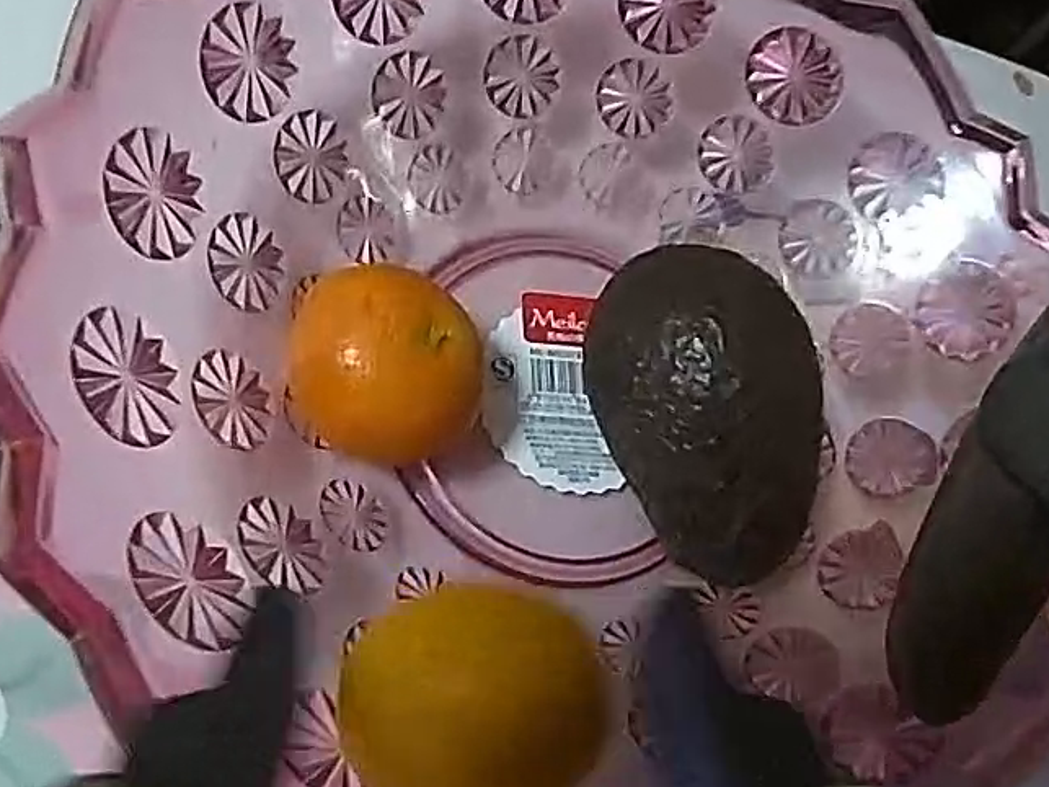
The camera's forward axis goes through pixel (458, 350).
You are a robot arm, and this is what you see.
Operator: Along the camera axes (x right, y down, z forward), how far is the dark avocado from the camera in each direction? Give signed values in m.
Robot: (0.052, -0.003, 0.220)
